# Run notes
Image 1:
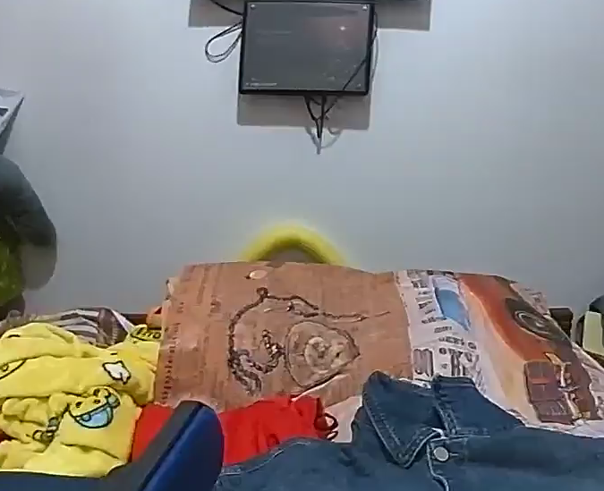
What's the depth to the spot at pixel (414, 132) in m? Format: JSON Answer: {"result_m": 1.64}
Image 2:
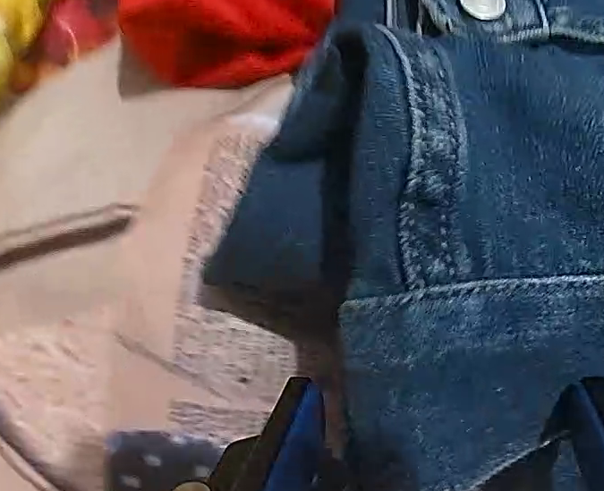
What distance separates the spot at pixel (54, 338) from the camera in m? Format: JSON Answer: {"result_m": 0.15}
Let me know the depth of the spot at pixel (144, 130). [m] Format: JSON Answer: {"result_m": 0.19}
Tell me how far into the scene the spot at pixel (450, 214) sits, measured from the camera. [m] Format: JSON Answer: {"result_m": 0.10}
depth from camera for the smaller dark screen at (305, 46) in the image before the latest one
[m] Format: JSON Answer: {"result_m": 1.53}
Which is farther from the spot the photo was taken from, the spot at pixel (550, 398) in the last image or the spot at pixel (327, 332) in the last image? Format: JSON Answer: {"result": "spot at pixel (327, 332) in the last image"}
